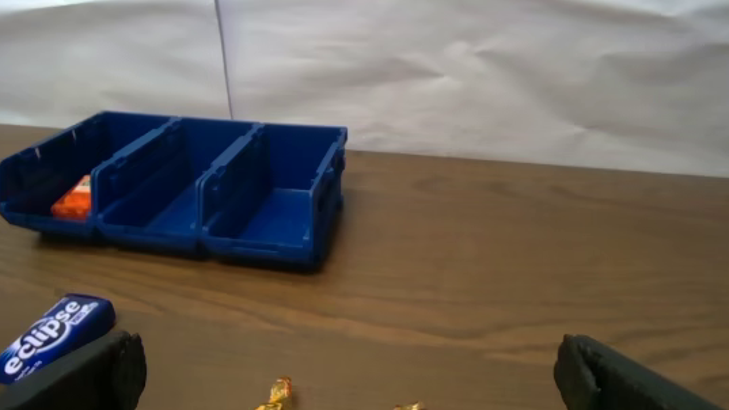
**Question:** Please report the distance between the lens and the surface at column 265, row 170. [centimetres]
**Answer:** 47.7

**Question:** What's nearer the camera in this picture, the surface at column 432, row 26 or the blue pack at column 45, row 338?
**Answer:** blue pack at column 45, row 338

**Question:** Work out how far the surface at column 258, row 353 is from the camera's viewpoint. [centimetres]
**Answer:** 31.4

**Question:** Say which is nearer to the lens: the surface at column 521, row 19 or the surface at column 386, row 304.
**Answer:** surface at column 386, row 304

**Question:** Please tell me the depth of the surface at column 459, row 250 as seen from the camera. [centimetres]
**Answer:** 42.4

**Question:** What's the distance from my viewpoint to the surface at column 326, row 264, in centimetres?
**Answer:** 40.4

